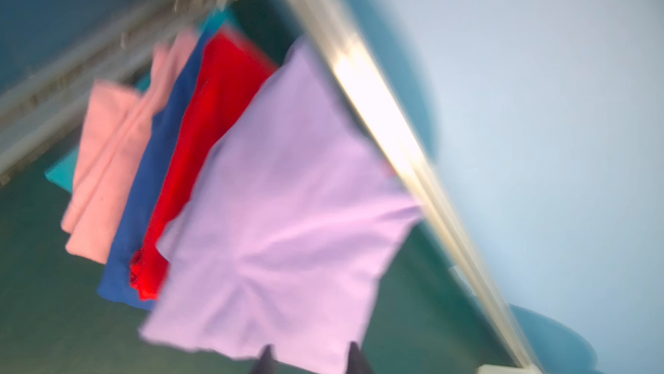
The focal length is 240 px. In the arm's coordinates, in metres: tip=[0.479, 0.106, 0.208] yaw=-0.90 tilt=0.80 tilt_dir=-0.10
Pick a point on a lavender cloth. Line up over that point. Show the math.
Lavender cloth: at (280, 245)
Going straight down, the gripper lands at: (230, 295)
Gap right in the picture ≈ 0.036 m
Gap up in the picture ≈ 0.030 m
Picture right, in the arm's axes = (cos(yaw), sin(yaw)) = (cos(-0.90), sin(-0.90)) = (0.622, -0.783)
Picture up, in the arm's axes = (-sin(yaw), cos(yaw)) = (0.783, 0.622)
Move = gap right · picture right + gap up · picture up = 0.036 · (0.622, -0.783) + 0.030 · (0.783, 0.622) = (0.046, -0.010) m
New position = tip + move = (0.479, 0.106) + (0.046, -0.010) = (0.525, 0.096) m
Distance to move = √(0.046² + (-0.010)²) = 0.047 m
Lined up before the move (within 0.02 m)? 0.047 ≥ 0.02, so no
